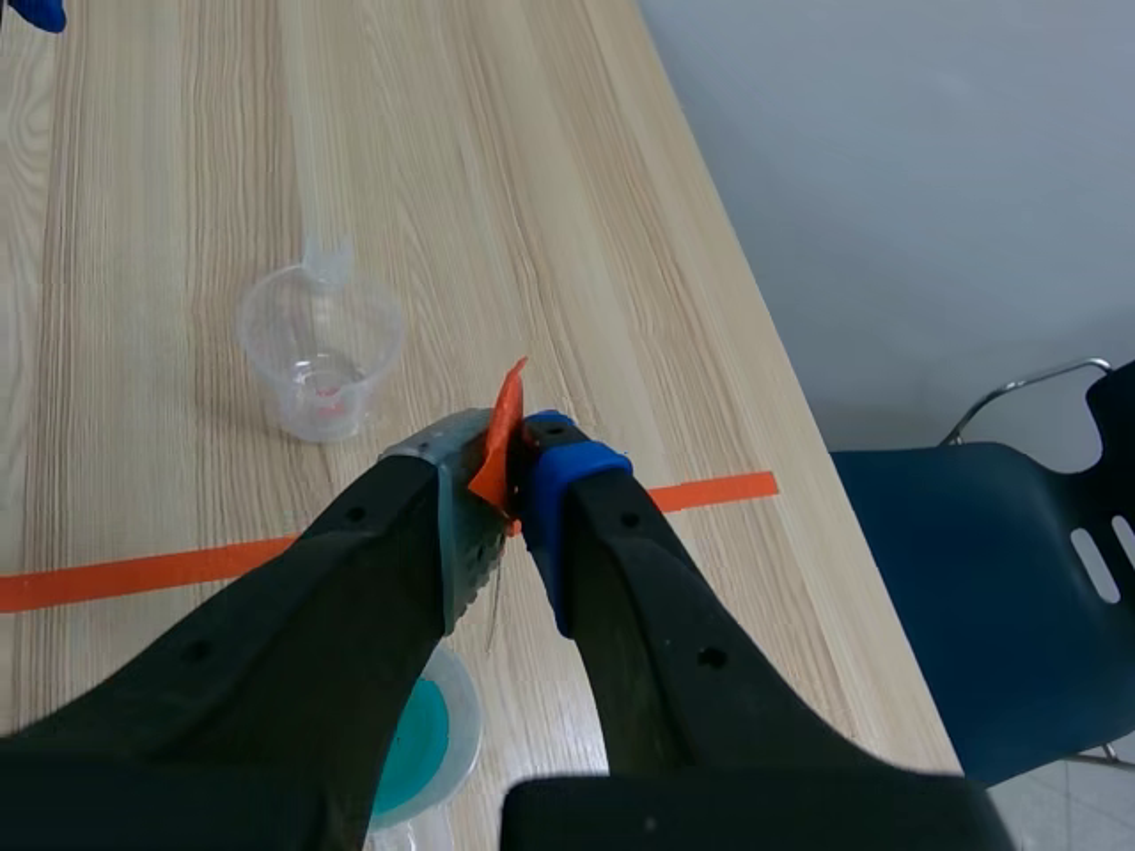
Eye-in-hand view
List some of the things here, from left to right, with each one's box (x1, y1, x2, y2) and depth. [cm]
1. clear plastic measuring cup: [238, 250, 403, 441]; 49.6 cm
2. clear container with teal contents: [367, 645, 482, 851]; 38.6 cm
3. dark blue chair: [834, 362, 1135, 785]; 88.4 cm

